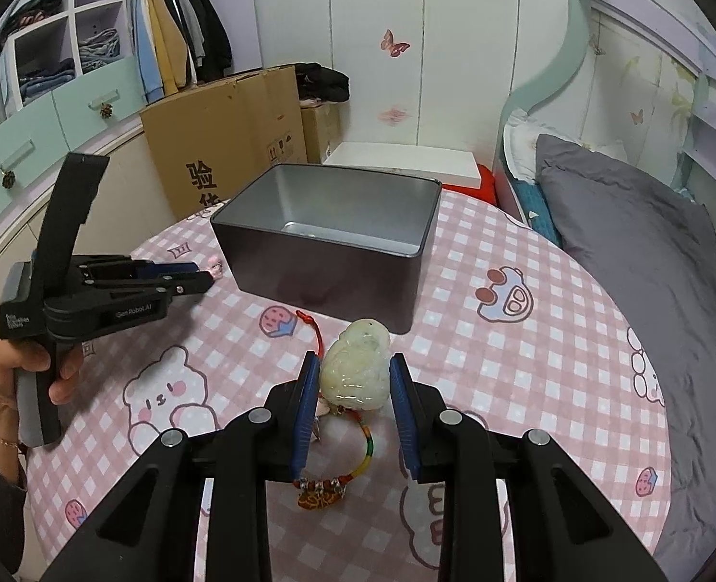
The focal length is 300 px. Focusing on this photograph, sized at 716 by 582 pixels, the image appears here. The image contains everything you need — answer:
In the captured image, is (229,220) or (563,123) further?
(563,123)

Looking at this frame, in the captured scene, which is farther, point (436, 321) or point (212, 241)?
point (212, 241)

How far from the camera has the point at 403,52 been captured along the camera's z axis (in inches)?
37.23

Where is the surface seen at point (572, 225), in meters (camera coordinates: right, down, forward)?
(0.592, -0.178, 0.648)

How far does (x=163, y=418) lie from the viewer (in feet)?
0.496

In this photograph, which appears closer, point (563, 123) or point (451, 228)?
point (451, 228)

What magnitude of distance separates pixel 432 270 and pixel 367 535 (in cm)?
19.3

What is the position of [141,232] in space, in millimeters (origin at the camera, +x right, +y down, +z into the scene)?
(-756, -201, 823)

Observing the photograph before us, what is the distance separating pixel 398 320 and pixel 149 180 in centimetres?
104.7

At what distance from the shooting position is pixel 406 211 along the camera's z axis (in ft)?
0.762

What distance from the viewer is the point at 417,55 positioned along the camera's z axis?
94.4cm

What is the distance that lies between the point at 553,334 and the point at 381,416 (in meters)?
0.142

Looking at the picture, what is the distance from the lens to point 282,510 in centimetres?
12.0

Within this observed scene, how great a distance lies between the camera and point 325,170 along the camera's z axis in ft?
0.749

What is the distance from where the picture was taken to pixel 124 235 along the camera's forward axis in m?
0.750

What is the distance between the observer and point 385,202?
0.762 ft

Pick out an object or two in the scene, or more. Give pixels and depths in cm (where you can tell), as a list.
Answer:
- pale jade pendant (354, 374): 11.7 cm
- box (325, 244): 15.9 cm
- multicoloured bracelet (349, 474)
- red cord (320, 350)

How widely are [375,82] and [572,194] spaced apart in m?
0.934
